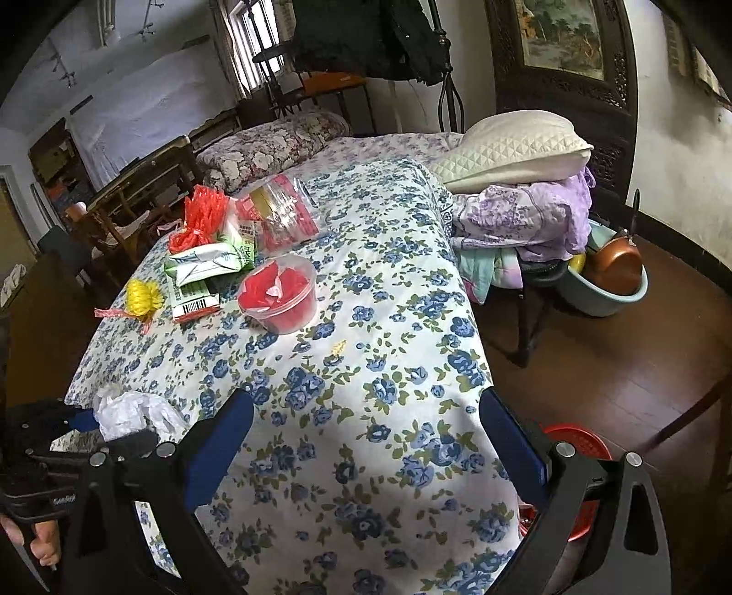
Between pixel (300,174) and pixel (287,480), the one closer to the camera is pixel (287,480).
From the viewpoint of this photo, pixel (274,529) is 10.2 centimetres away.
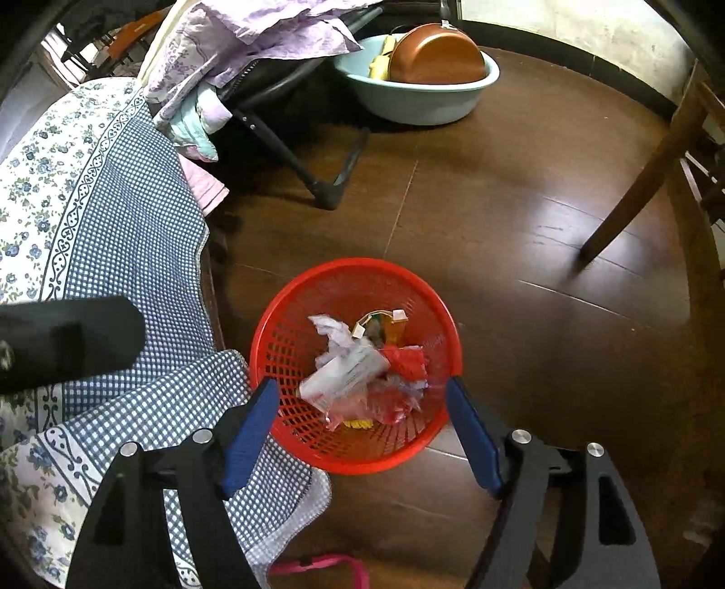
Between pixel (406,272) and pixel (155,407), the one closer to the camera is pixel (155,407).
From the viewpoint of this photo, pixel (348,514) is 36.1 centimetres away.
